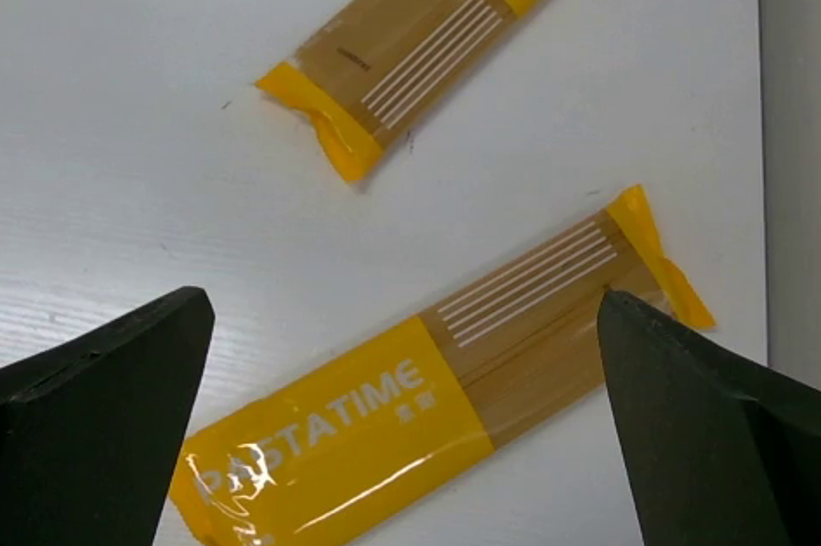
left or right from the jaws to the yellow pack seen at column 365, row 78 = Left.
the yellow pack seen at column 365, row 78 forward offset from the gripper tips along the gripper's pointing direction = 0.251 meters.
